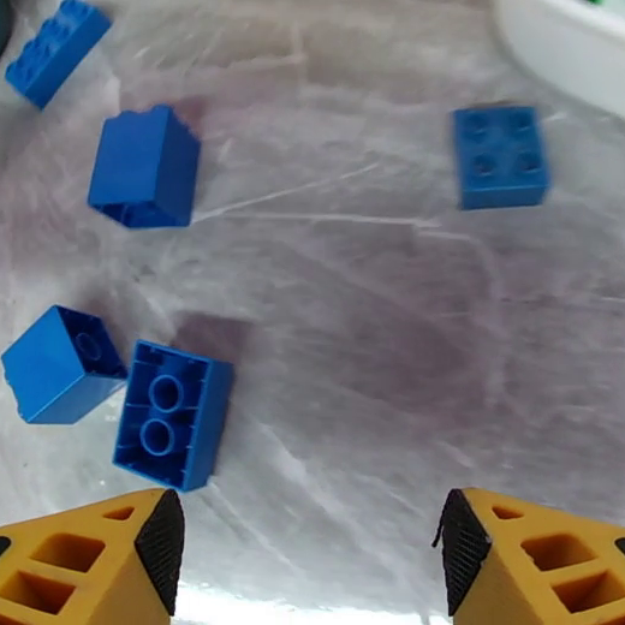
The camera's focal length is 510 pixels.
If this photo were rotated 180 degrees, would the blue lego near <65, 367> end up left of centre?
No
If this photo were rotated 90 degrees counterclockwise, would the blue lego near <65, 367> end up nearer the top or bottom?
Bottom
